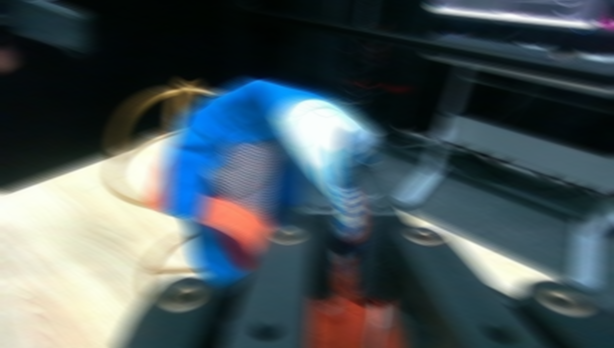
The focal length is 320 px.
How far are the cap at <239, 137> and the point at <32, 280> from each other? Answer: roughly 16.7 inches
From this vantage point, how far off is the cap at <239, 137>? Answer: Depth: 5.7 inches.
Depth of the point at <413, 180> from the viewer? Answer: Looks like 70.5 inches.
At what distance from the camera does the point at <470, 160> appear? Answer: Looks like 78.5 inches.
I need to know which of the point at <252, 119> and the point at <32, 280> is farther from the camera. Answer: The farther one is the point at <32, 280>.
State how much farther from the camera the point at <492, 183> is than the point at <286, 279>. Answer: About 70.0 inches.
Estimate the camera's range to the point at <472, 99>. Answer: The camera is 66.8 inches from the point at <472, 99>.
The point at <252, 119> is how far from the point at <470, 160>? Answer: roughly 84.3 inches
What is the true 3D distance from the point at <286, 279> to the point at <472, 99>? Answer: It's about 75.5 inches.
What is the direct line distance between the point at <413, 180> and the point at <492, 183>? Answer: ~19.0 inches
